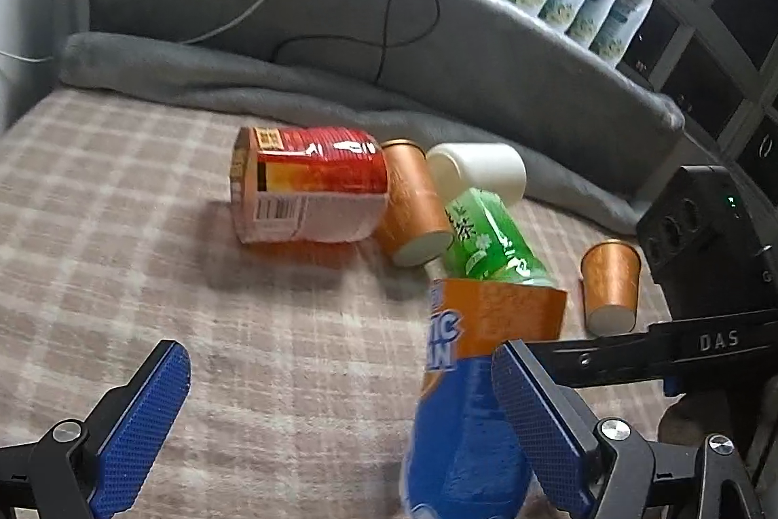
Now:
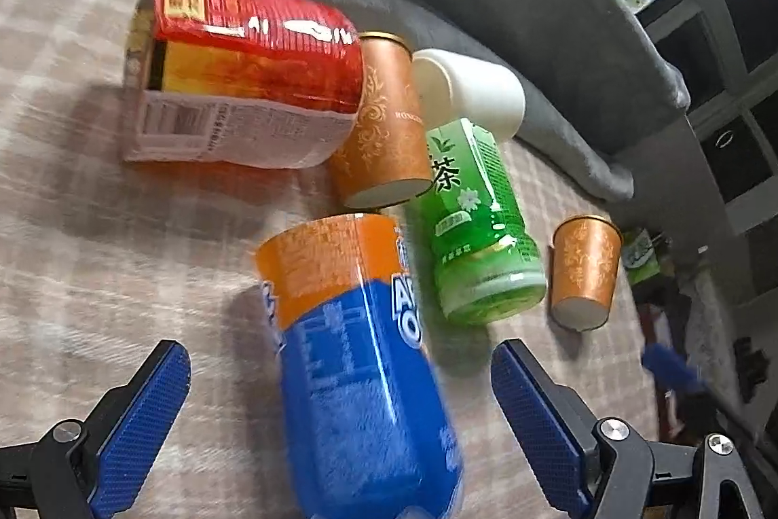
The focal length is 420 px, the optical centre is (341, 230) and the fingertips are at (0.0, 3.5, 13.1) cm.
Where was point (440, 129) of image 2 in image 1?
[457, 200]
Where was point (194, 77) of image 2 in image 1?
[284, 181]
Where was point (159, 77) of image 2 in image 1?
[264, 183]
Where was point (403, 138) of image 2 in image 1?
[424, 206]
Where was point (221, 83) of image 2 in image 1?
[300, 184]
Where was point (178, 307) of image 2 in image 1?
[288, 329]
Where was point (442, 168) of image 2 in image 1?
[461, 226]
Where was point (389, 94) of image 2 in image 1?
[409, 180]
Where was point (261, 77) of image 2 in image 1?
[323, 178]
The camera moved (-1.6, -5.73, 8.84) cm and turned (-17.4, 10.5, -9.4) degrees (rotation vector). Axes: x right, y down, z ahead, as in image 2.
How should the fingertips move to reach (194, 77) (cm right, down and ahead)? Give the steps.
Match in image 1: (284, 181)
Lens distortion: too large to triangulate
Depth ~ 13.2 cm
Right of the camera ~ -5.1 cm
Down from the camera ~ -5.3 cm
From the fingertips = (right, down, depth) - fingertips = (-5.1, -5.3, 13.2) - (0.0, 3.5, 13.1) = (-5.1, -8.8, 0.1) cm
Would closing now pinch that exact spot? no
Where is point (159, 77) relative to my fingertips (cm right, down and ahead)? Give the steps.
Match in image 1: (264, 183)
Lens distortion: too large to triangulate
Depth ~ 12.6 cm
Right of the camera ~ -6.2 cm
Down from the camera ~ -5.2 cm
From the fingertips = (right, down, depth) - fingertips = (-6.2, -5.2, 12.6) - (0.0, 3.5, 13.1) = (-6.2, -8.7, -0.5) cm
Would closing now pinch that exact spot? no
